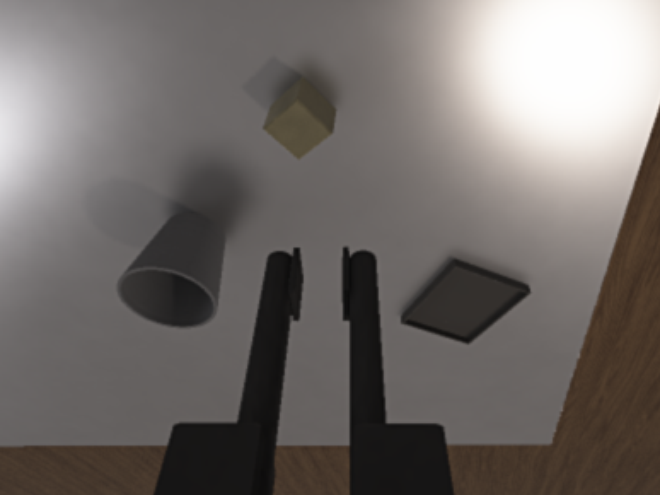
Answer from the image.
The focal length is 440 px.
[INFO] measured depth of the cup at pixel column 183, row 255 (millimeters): 358
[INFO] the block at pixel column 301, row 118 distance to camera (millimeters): 285
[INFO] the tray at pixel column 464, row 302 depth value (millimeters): 460
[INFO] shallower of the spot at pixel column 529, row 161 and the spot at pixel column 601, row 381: spot at pixel column 529, row 161
